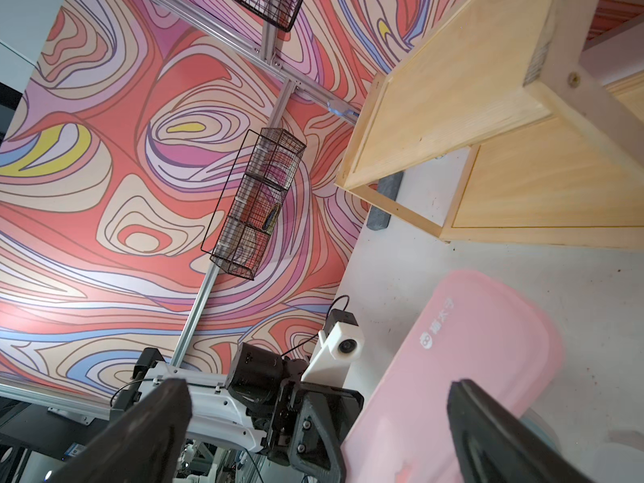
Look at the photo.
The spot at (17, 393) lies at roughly 63.5 cm from the camera.
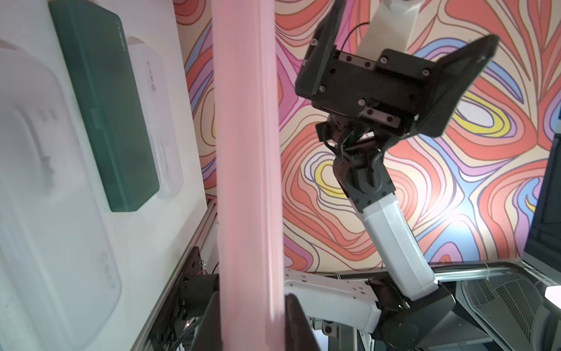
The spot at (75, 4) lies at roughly 19.5 cm from the camera.
